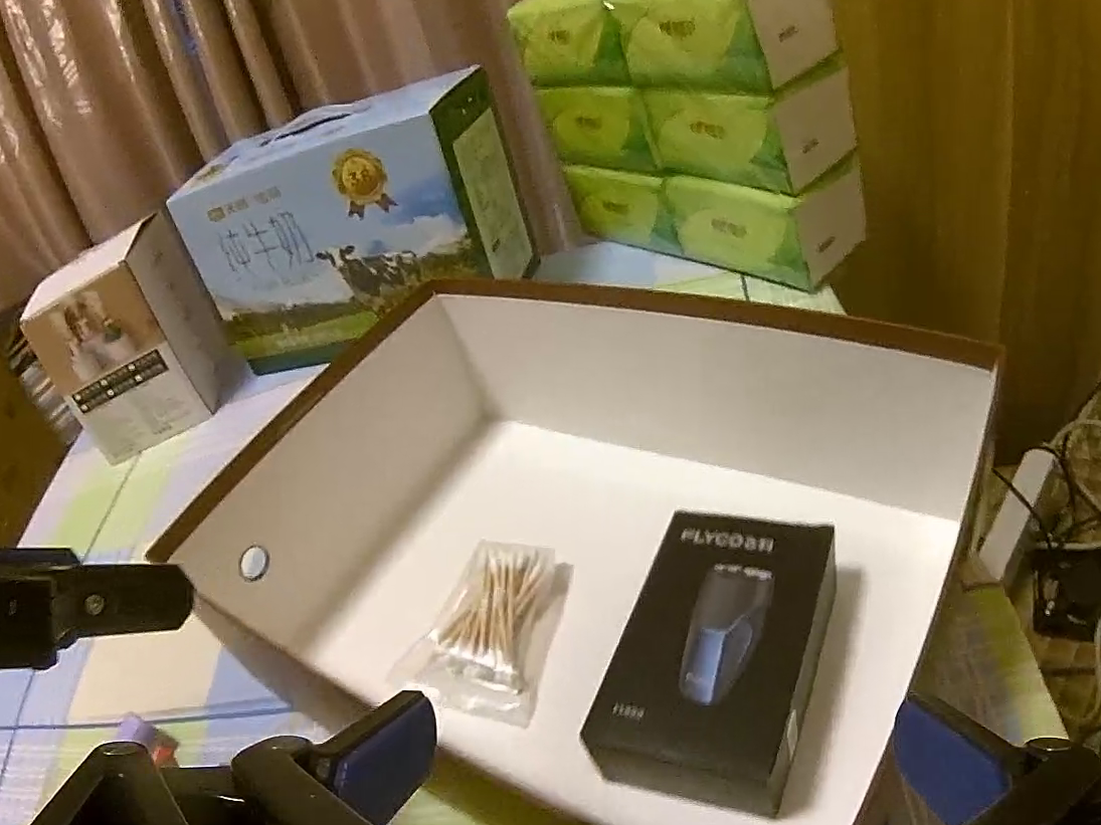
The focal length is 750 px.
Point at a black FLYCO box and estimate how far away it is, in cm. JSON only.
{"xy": [698, 711], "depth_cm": 28.6}
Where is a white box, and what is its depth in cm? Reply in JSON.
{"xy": [558, 417], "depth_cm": 47.6}
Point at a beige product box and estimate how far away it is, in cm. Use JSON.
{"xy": [128, 335], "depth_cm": 51.9}
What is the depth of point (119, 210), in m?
1.182
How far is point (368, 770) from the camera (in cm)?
9.8
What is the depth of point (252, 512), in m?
0.359
